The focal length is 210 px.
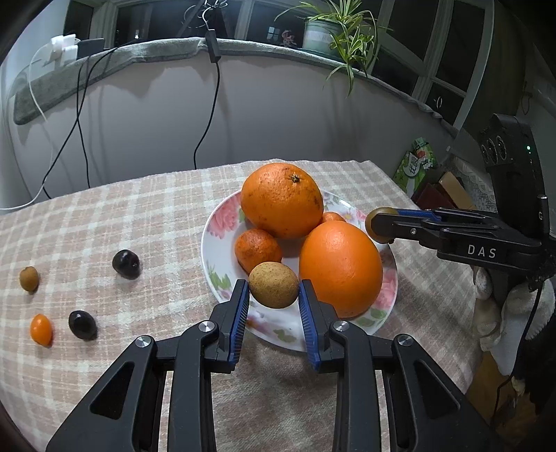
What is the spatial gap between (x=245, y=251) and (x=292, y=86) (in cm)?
39.1

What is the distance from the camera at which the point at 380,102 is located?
466mm

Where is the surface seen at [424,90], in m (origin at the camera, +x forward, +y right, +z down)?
(1.213, 1.319, -1.237)

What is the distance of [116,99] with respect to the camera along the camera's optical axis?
0.253 metres

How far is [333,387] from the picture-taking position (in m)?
0.125

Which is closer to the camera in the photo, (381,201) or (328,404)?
(328,404)

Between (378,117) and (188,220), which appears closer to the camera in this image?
(188,220)

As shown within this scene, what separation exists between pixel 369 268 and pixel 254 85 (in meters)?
0.392

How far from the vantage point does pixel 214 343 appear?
0.237 feet

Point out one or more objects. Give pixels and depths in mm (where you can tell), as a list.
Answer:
- floral plate (222, 243): 173 mm
- kumquat (40, 330)
- plant (333, 31)
- green packet (415, 167): 631 mm
- tan longan (274, 284): 109 mm

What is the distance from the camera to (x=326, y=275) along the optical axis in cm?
13.5

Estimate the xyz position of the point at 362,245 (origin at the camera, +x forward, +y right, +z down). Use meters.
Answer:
(0.144, 0.064, 0.010)

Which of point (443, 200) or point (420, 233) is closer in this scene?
point (420, 233)

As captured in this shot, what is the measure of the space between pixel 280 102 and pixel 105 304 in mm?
457

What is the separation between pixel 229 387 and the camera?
0.116m

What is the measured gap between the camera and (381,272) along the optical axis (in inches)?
5.68

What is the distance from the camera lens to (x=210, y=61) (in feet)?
0.858

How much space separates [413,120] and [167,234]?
78.7 cm
